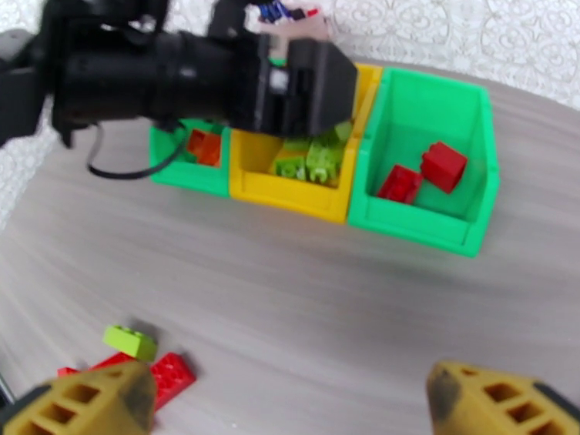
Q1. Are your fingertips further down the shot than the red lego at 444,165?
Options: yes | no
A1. yes

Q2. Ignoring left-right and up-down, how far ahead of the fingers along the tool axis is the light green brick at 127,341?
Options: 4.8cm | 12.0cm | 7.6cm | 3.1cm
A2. 12.0cm

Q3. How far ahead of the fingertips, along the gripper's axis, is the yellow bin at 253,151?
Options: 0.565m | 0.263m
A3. 0.263m

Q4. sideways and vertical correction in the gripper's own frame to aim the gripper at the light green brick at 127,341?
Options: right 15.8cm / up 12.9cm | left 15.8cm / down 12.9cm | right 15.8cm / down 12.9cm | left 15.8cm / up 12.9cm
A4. left 15.8cm / down 12.9cm

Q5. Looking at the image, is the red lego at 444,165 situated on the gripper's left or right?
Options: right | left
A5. right

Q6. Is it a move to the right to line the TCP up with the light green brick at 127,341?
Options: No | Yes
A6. No

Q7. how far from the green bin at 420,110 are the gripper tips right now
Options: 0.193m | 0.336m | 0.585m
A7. 0.336m

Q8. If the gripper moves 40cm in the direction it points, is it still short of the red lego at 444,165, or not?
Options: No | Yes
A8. No

